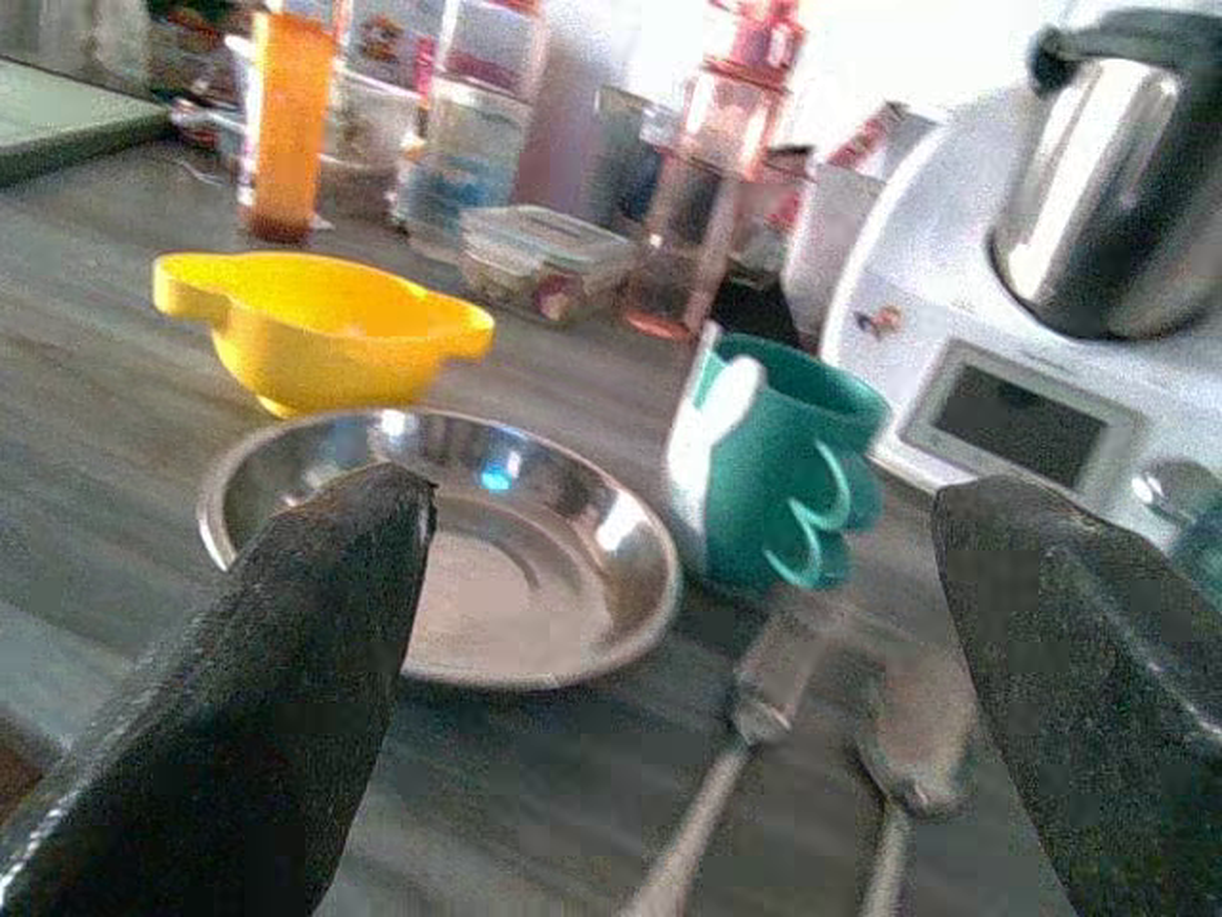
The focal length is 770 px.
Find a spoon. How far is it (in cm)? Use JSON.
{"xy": [913, 746], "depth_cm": 25.8}
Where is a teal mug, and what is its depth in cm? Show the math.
Position in the image: (770, 478)
Endpoints: (668, 437), (880, 508)
Size in pixels = sqrt((880 - 668)^2 + (508 - 437)^2) = 224 px
Real size: about 9.0 cm
Depth = focal length * real size / size in pixels = 770 * 9.0 / 224 = 30.9 cm
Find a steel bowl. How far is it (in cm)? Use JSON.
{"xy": [554, 577], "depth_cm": 28.9}
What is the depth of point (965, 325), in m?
0.507
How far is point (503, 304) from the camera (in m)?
0.585
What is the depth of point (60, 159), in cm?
56.9
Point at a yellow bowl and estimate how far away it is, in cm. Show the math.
Position in the image: (319, 333)
Endpoints: (212, 334), (493, 334)
Size in pixels = 493 - 212 = 281 px
Real size: about 11.7 cm
Depth = focal length * real size / size in pixels = 770 * 11.7 / 281 = 32.1 cm
